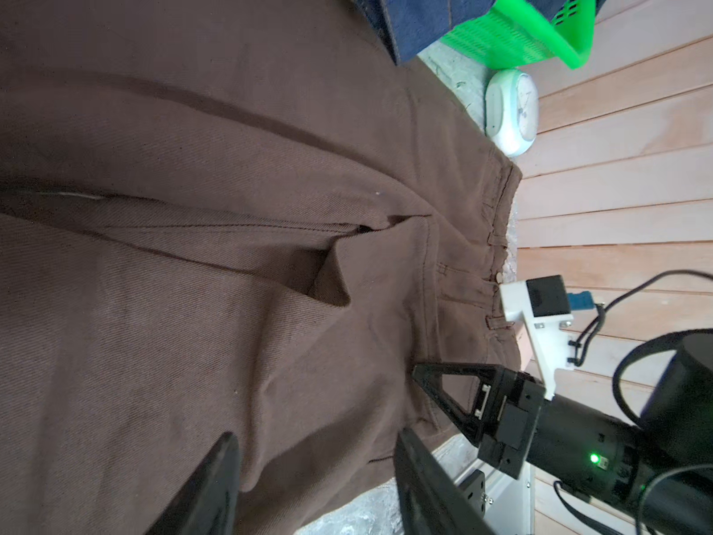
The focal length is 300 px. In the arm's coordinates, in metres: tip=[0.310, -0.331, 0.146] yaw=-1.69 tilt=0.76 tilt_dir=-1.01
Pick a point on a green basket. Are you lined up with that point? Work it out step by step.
Green basket: pixel (510, 38)
Where the gripper would land, going straight down: (199, 359)
Offset right in the image: about 0.301 m
Offset up in the image: about 0.281 m
Image right, in the arm's axes = (cos(yaw), sin(yaw)) = (cos(-1.69), sin(-1.69)) = (-0.119, -0.993)
Image up, in the arm's axes = (-sin(yaw), cos(yaw)) = (0.993, -0.119)
Move = offset right * image right + offset up * image up = 0.301 * (-0.119, -0.993) + 0.281 * (0.993, -0.119) = (0.243, -0.332) m
Target = tip + move = (0.310, -0.331) + (0.243, -0.332) = (0.553, -0.663) m
Distance to move = sqrt(0.243^2 + (-0.332)^2) = 0.411 m
Lined up (within 0.02 m)? 0.411 >= 0.02, so no
